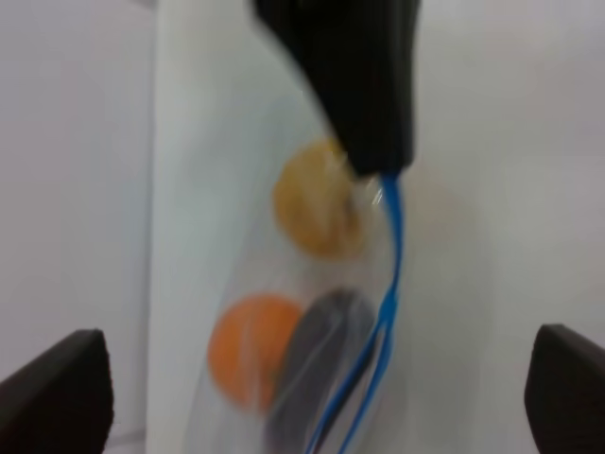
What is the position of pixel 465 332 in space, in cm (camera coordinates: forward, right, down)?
(34.8, 9.9, 6.5)

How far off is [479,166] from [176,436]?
37.3cm

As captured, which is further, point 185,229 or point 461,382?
point 185,229

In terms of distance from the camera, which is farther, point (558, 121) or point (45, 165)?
point (45, 165)

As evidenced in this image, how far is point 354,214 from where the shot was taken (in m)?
0.388

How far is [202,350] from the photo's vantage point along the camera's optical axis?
1.709 feet

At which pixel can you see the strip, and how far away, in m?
(388, 309), 0.379 m

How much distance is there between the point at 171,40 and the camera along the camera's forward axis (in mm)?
594

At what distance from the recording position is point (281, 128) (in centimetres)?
47.1

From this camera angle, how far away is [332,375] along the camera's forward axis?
1.231 feet

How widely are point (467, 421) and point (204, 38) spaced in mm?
408

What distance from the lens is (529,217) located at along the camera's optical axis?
0.328 metres

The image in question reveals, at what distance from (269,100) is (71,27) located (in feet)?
0.820

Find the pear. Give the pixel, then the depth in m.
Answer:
(317, 199), 0.409 m

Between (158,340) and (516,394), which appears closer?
(516,394)

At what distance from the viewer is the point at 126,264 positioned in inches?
23.60

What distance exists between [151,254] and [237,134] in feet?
0.587

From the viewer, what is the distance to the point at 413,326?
0.373 metres

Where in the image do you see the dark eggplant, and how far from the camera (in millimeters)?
[321,363], 380 millimeters

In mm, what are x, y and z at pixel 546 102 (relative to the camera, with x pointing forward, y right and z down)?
(326, 138, -68)
